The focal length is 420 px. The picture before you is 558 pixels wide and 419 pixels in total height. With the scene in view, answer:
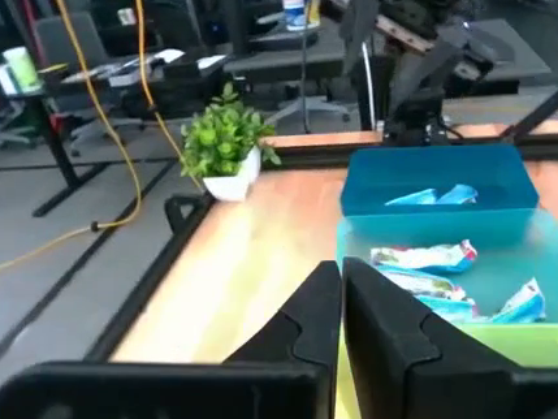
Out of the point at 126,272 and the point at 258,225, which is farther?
the point at 126,272

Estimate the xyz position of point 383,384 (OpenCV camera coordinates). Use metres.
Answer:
(0.017, 0.029, 0.069)

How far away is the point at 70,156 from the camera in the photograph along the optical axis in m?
3.613

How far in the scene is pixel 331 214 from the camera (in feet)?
2.286

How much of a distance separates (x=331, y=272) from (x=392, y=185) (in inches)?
26.26

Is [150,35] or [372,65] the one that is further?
[150,35]

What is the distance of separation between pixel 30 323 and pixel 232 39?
1.647m

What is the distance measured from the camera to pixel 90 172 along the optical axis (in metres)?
3.256

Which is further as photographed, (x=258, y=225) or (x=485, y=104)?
(x=485, y=104)

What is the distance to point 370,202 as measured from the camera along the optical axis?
70.3cm

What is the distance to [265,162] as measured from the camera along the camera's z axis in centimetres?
87.2

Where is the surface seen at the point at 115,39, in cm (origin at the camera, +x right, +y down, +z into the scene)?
(-139.1, -144.4, 358.3)

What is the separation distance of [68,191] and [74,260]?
92.4cm

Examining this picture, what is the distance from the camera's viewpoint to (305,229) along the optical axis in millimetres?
673

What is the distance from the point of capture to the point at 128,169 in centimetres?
325.5

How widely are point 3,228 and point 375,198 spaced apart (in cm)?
290.0

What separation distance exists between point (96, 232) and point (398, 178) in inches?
88.52

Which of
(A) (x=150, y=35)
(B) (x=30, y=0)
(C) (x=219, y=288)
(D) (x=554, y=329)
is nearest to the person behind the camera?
(D) (x=554, y=329)

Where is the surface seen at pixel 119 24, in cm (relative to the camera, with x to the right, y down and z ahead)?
(-134.3, -155.9, 354.0)

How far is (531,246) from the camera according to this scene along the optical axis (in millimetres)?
525

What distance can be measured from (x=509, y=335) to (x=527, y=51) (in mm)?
955

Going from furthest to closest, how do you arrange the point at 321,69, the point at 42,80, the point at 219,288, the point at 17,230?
the point at 17,230 → the point at 42,80 → the point at 321,69 → the point at 219,288

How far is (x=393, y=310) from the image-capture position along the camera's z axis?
75 millimetres
